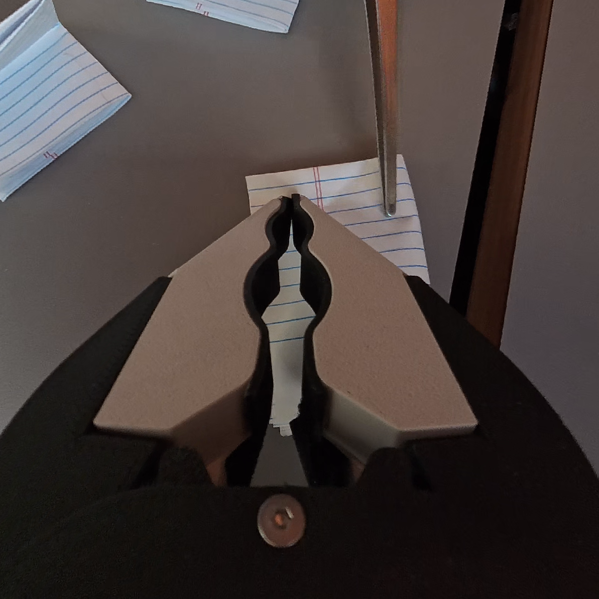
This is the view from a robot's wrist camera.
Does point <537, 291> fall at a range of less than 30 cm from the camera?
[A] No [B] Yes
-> B
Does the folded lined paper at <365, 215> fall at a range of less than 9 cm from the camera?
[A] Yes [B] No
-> B
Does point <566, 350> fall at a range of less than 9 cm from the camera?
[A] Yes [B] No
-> B
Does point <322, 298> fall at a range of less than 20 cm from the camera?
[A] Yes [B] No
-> A
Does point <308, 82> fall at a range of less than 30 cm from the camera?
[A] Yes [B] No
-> A
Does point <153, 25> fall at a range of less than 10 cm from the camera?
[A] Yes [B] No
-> B
